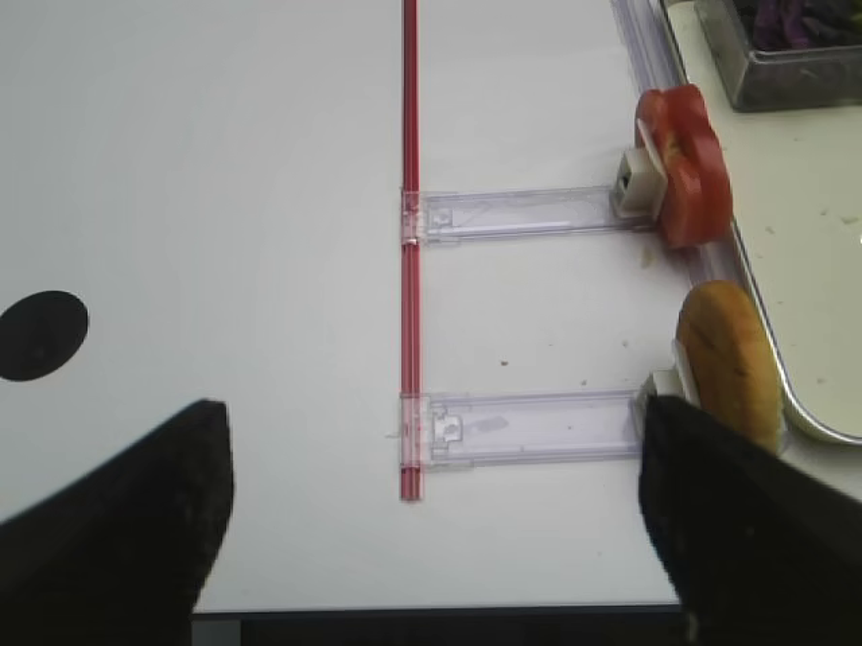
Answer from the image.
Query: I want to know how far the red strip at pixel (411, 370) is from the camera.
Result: 36cm.
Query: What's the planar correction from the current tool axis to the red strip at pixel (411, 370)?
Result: Left: 1cm and down: 10cm.
